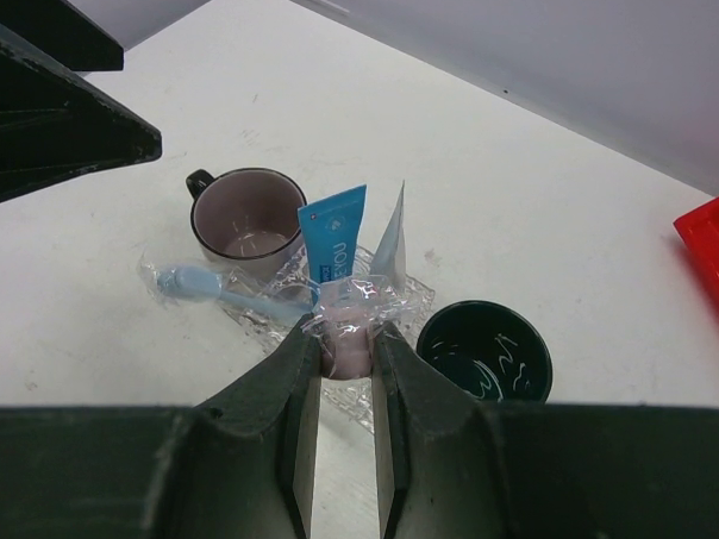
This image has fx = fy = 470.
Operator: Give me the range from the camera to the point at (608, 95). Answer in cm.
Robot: Approx. 54.3 centimetres
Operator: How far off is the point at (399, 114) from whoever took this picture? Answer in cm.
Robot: Approx. 55.5 centimetres
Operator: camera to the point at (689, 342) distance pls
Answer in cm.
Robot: Approx. 41.5 centimetres
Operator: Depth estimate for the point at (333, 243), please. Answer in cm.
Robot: Approx. 31.2 centimetres
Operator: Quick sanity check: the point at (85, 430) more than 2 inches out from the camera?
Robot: No
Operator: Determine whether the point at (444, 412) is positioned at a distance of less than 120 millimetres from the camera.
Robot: Yes
